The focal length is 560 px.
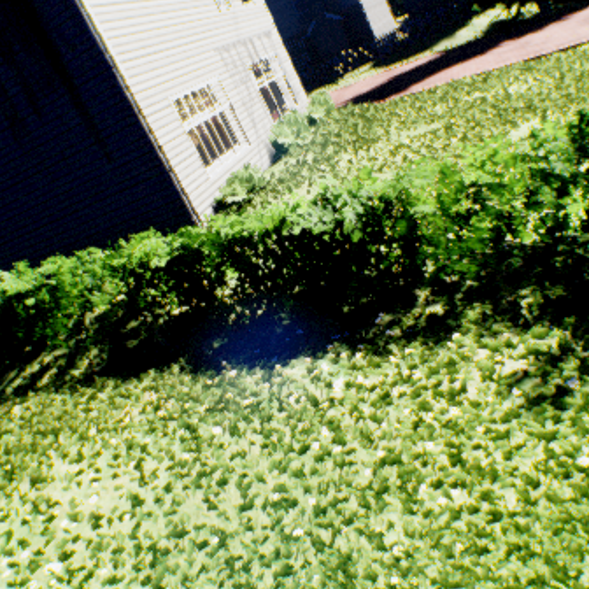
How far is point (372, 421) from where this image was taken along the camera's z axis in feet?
17.6

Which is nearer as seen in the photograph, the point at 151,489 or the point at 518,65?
the point at 151,489

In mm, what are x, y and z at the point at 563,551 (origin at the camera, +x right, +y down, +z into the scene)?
(1646, 1553, 3680)

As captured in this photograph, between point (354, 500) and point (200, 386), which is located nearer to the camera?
point (354, 500)

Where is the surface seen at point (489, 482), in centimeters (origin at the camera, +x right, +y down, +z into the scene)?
(143, 136, 433)

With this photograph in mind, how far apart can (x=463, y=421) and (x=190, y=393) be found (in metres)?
3.33

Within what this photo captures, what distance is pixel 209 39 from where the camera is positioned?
14.5 meters

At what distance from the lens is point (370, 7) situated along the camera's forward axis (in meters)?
36.1

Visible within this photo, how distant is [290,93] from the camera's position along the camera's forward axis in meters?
19.0

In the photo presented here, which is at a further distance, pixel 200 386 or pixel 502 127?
pixel 502 127

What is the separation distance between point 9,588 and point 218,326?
3.90 m

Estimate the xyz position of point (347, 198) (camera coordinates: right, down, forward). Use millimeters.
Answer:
(642, -1187, 6763)

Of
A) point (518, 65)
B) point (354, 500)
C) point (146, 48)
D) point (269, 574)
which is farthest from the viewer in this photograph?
point (518, 65)

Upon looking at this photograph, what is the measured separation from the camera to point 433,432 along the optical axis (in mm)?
4976

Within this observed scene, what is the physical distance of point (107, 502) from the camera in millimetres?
5663

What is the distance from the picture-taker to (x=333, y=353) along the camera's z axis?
6.60 m

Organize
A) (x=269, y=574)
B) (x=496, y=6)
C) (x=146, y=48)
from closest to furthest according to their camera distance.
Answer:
(x=269, y=574) < (x=146, y=48) < (x=496, y=6)

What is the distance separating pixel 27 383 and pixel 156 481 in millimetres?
4591

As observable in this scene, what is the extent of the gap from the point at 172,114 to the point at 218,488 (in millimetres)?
9148

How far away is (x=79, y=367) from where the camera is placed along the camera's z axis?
338 inches

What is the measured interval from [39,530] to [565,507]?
15.3 feet

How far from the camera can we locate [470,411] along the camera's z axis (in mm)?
4995

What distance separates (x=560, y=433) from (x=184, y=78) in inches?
453
